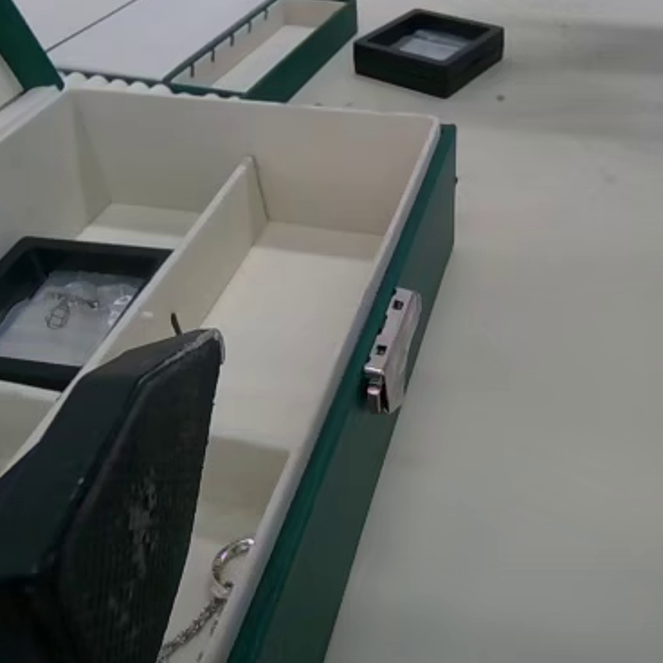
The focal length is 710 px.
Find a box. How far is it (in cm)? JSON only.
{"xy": [206, 40], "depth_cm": 42.8}
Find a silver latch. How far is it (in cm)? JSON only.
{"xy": [386, 370], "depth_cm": 17.6}
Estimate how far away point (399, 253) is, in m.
0.211
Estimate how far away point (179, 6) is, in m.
0.473
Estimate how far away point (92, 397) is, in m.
0.072
